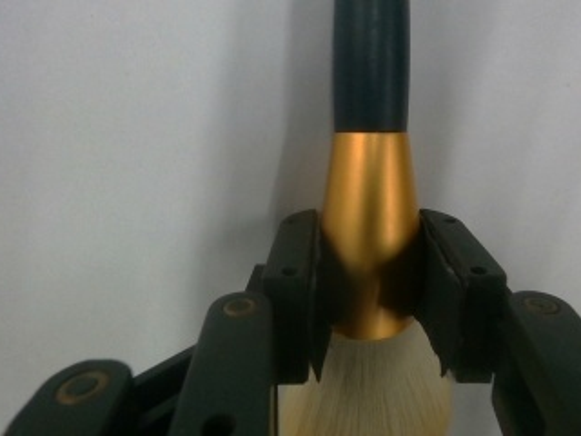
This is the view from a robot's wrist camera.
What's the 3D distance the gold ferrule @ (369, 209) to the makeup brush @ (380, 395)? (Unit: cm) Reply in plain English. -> Just about 4.2 centimetres.
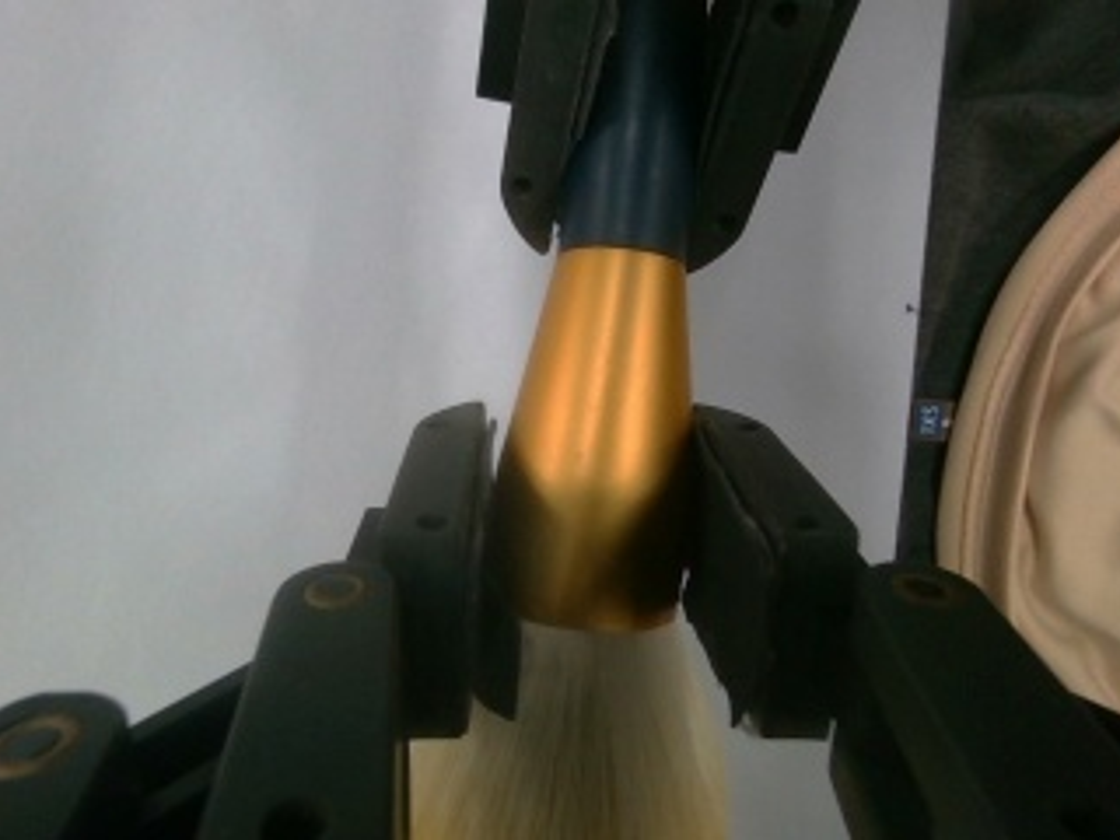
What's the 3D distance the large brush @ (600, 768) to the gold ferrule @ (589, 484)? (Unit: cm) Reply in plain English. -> Just about 2.8 centimetres.
